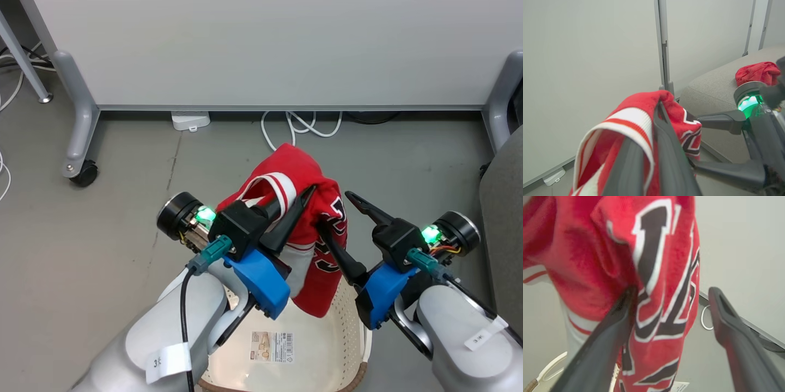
From the surface at (707, 318) to the surface at (695, 373) it is 240 millimetres.
Between the surface at (707, 318) and the surface at (672, 361), the one lying at greater depth is the surface at (707, 318).
Looking at the surface at (688, 391) and the surface at (591, 207), what sits nearer the lens is the surface at (591, 207).
Of the surface at (695, 373) and the surface at (648, 310), nearest the camera position is the surface at (648, 310).
As the crow flies, the surface at (591, 207) to the surface at (648, 310) is 54 millimetres.
Measured from the camera, the surface at (536, 382) is 390 millimetres away.
